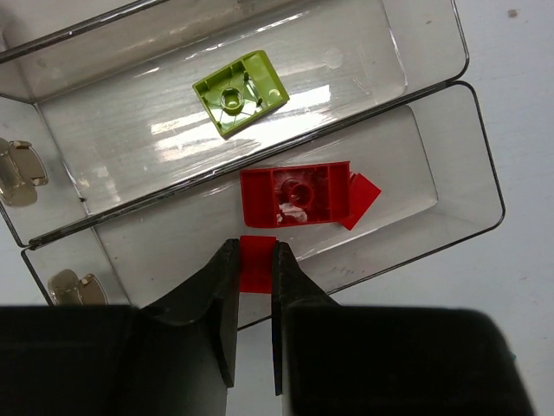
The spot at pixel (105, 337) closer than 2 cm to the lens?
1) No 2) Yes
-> 1
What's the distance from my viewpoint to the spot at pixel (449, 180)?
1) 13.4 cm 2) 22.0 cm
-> 2
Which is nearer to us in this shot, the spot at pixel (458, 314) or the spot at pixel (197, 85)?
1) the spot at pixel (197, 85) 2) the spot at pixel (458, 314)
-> 2
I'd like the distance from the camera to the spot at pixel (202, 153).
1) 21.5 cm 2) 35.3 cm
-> 1
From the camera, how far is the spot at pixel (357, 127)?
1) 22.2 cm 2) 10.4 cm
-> 1
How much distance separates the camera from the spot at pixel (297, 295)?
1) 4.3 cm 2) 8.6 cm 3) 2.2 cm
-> 2
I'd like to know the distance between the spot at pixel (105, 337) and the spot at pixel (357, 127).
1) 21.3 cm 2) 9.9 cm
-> 1
